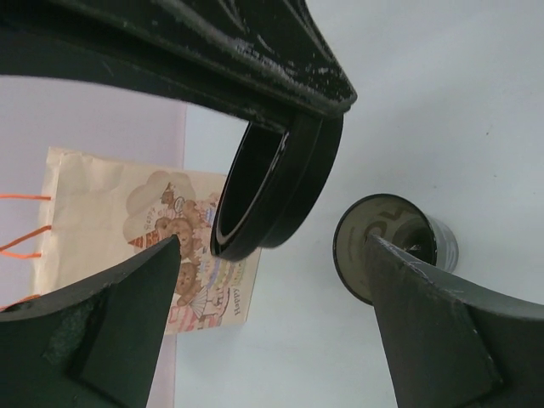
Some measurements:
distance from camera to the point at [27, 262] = 0.52 m
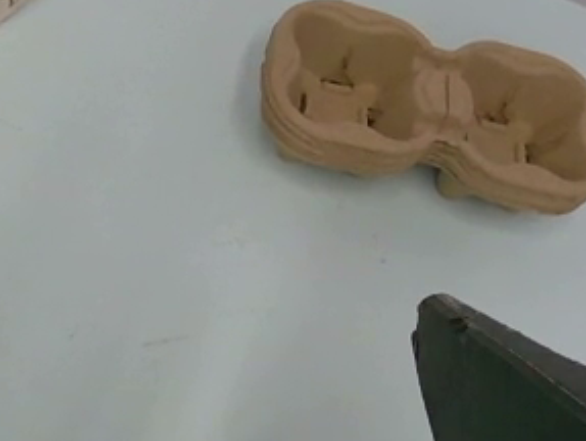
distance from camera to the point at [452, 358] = 0.13 m
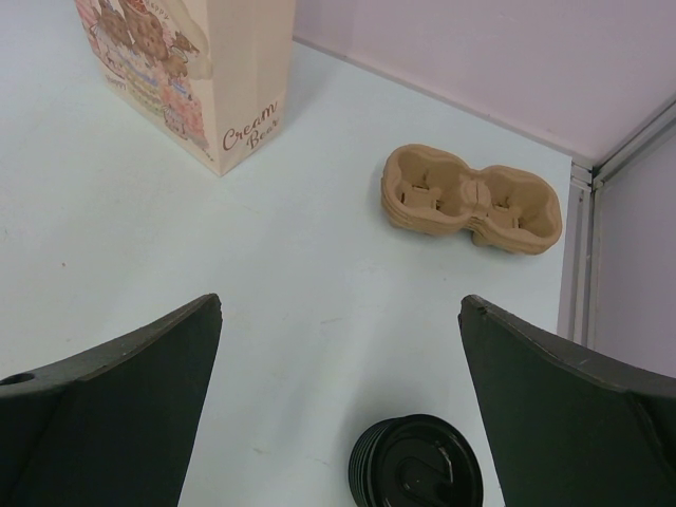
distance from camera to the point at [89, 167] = 0.47 m
